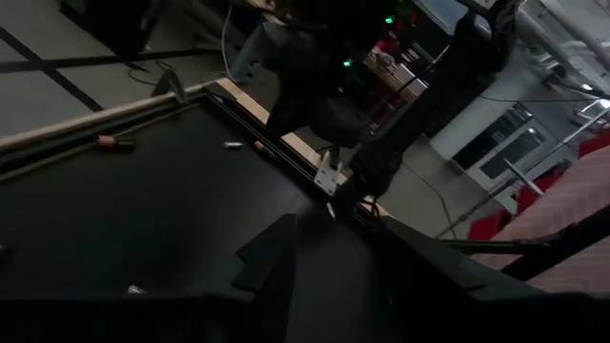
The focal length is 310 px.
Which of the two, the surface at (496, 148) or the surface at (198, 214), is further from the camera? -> surface at (496, 148)
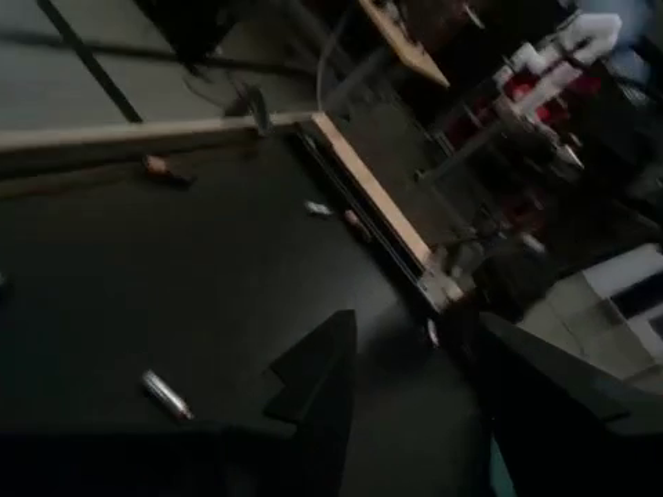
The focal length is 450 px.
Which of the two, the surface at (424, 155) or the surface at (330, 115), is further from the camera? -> surface at (424, 155)
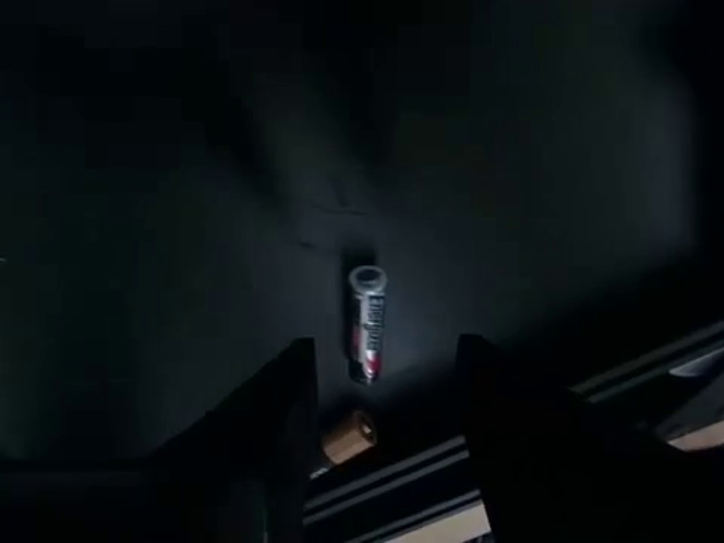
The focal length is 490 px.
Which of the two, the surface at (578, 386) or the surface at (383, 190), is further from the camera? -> surface at (578, 386)
